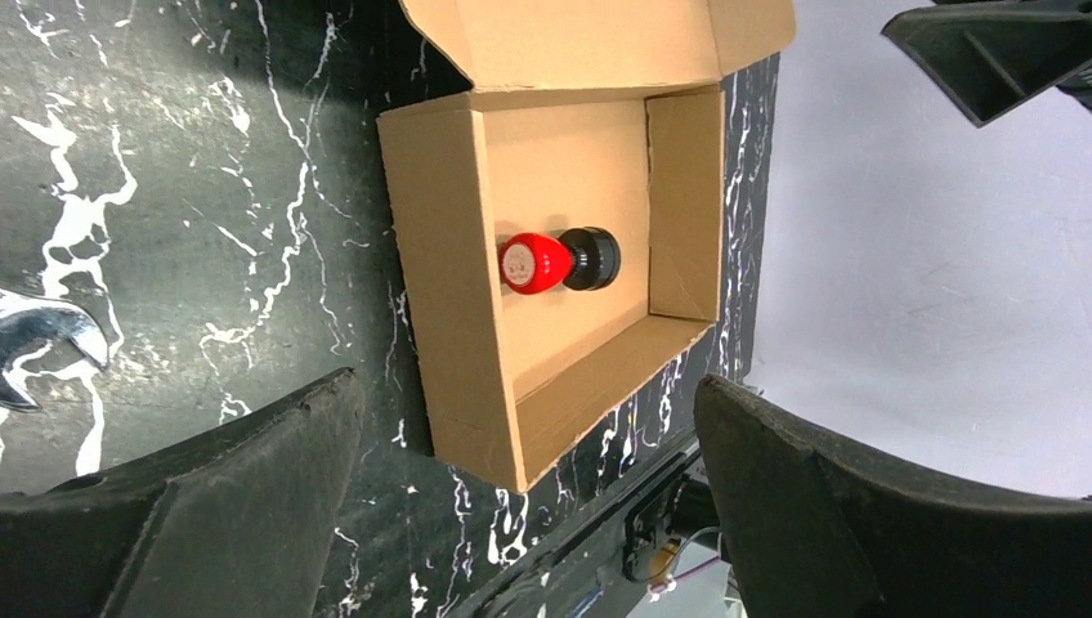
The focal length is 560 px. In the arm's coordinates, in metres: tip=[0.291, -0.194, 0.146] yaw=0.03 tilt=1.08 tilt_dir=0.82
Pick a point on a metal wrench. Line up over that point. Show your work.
Metal wrench: at (39, 321)
Spot straight below the gripper: (274, 318)
Offset right in the image: about -0.074 m
Offset up in the image: about 0.011 m
Image right, in the arm's axes = (cos(yaw), sin(yaw)) = (cos(0.03), sin(0.03)) = (1.000, 0.030)
Image up, in the arm's axes = (-sin(yaw), cos(yaw)) = (-0.030, 1.000)
Move = offset right * image right + offset up * image up = -0.074 * (1.000, 0.030) + 0.011 * (-0.030, 1.000) = (-0.074, 0.009) m
Target = tip + move = (0.291, -0.194) + (-0.074, 0.009) = (0.217, -0.185) m
Distance to move = sqrt((-0.074)^2 + 0.009^2) = 0.075 m
Already lined up (within 0.02 m)? 0.075 >= 0.02, so no
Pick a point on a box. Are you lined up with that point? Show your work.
Box: at (578, 144)
Spot straight below the gripper: (274, 318)
Offset right in the image: about 0.214 m
Offset up in the image: about 0.085 m
Image right, in the arm's axes = (cos(yaw), sin(yaw)) = (cos(0.03), sin(0.03)) = (1.000, 0.030)
Image up, in the arm's axes = (-sin(yaw), cos(yaw)) = (-0.030, 1.000)
Move = offset right * image right + offset up * image up = 0.214 * (1.000, 0.030) + 0.085 * (-0.030, 1.000) = (0.211, 0.091) m
Target = tip + move = (0.291, -0.194) + (0.211, 0.091) = (0.502, -0.103) m
Distance to move = sqrt(0.211^2 + 0.091^2) = 0.230 m
Lined up (within 0.02 m)? 0.230 >= 0.02, so no
